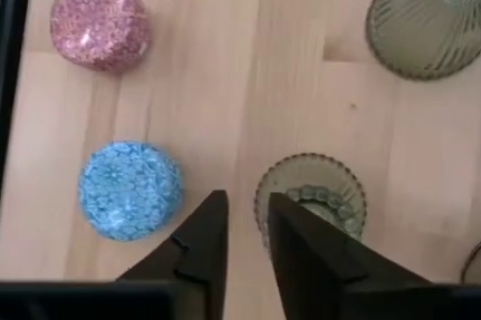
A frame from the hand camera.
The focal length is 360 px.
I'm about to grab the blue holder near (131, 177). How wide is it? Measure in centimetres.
6.4
